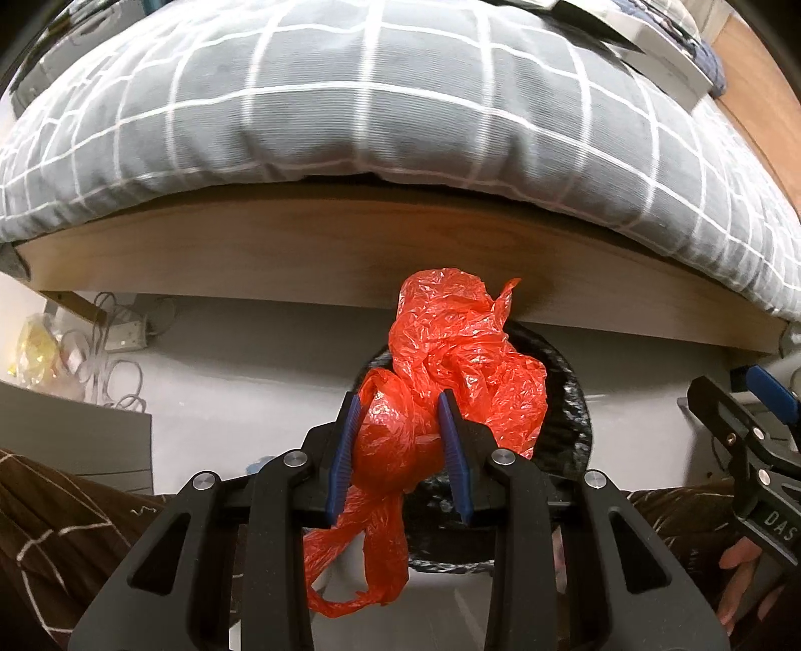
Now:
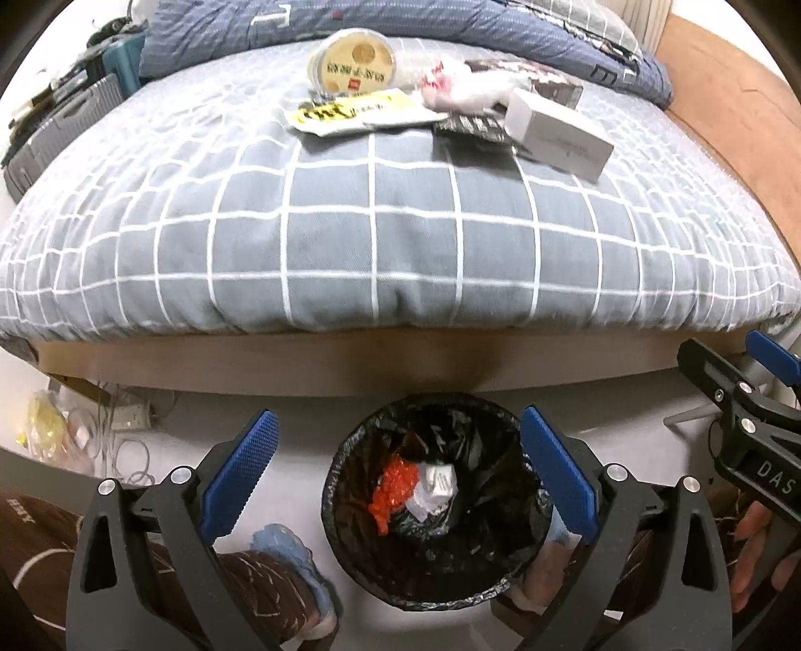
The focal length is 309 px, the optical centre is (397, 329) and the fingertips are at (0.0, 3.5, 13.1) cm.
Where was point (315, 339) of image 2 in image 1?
[366, 213]
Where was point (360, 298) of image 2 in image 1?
[465, 134]
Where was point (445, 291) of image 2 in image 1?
[566, 154]
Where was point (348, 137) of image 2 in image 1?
out of view
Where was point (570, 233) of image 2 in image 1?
[682, 144]
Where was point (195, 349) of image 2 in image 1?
[212, 230]
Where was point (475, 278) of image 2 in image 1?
[599, 150]
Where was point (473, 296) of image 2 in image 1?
[595, 169]
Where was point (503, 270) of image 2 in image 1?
[625, 152]
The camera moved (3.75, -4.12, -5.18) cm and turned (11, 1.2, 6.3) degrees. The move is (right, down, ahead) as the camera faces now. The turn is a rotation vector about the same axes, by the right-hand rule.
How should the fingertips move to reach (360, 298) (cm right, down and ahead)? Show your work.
Match in image 1: (465, 134)
Lens distortion: too large to triangulate
Depth ≈ 16.7 cm
Right of the camera = (x - centre x) * depth / focal length = (360 - 397) * 16.7 / 309 = -2.0 cm
Down from the camera = (y - centre y) * depth / focal length = (298 - 329) * 16.7 / 309 = -1.7 cm
From the fingertips = (right, down, depth) - fingertips = (-2.0, -1.7, 16.7) - (0.0, 3.5, 13.1) = (-2.0, -5.2, 3.6) cm
Between the fingers? no
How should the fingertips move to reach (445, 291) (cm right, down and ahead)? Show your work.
Match in image 1: (566, 154)
Lens distortion: too large to triangulate
Depth ≈ 17.0 cm
Right of the camera = (x - centre x) * depth / focal length = (445 - 397) * 17.0 / 309 = 2.6 cm
Down from the camera = (y - centre y) * depth / focal length = (291 - 329) * 17.0 / 309 = -2.1 cm
From the fingertips = (right, down, depth) - fingertips = (2.6, -2.1, 17.0) - (0.0, 3.5, 13.1) = (2.6, -5.6, 3.9) cm
Between the fingers? no
